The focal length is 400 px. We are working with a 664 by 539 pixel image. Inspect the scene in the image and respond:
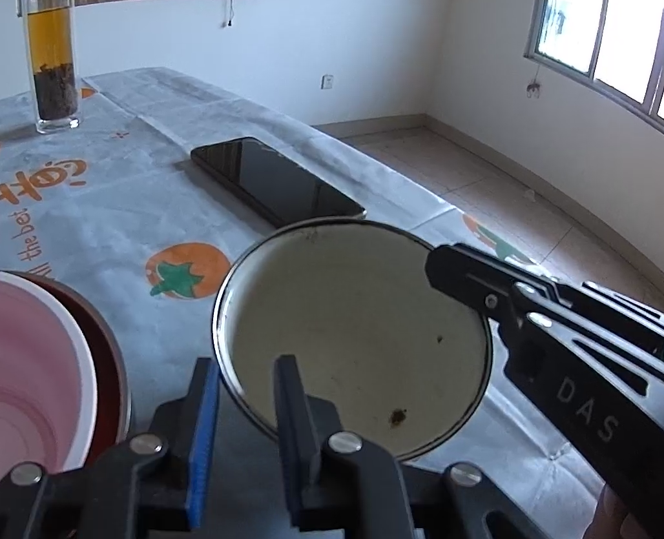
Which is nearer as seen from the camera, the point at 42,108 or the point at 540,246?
the point at 42,108

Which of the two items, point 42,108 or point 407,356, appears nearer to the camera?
point 407,356

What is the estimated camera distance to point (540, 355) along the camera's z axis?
3.51 inches

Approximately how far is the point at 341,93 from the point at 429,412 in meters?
2.638

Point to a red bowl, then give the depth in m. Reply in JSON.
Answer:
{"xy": [114, 357], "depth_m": 0.105}

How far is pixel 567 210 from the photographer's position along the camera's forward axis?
2623mm

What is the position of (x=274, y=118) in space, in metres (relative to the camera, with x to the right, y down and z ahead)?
(-0.065, -0.188, 0.461)

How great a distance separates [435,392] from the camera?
15.2 cm

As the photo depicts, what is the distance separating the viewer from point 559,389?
8.1 cm

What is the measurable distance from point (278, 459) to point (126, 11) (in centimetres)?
188.6

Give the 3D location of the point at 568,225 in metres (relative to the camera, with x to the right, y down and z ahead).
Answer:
(1.732, -0.303, 2.478)

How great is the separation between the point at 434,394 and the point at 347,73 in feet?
8.627

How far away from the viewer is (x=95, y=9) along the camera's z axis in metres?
1.198

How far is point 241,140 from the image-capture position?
374 millimetres

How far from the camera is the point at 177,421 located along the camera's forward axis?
8.5 centimetres

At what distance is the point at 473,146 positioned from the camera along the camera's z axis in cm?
302.7

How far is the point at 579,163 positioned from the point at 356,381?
121.55 inches

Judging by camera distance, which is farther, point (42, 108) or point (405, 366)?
point (42, 108)
